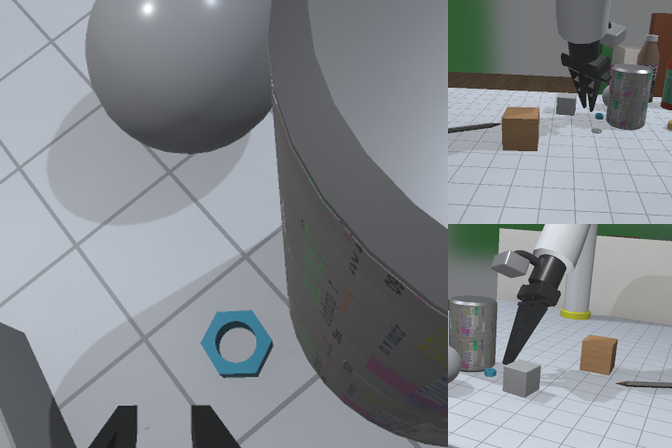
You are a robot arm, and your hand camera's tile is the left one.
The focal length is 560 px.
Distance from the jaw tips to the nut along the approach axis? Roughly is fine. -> About 2 cm
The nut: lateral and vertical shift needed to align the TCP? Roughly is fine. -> Right 2 cm, up 2 cm
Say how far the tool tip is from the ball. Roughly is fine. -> About 8 cm
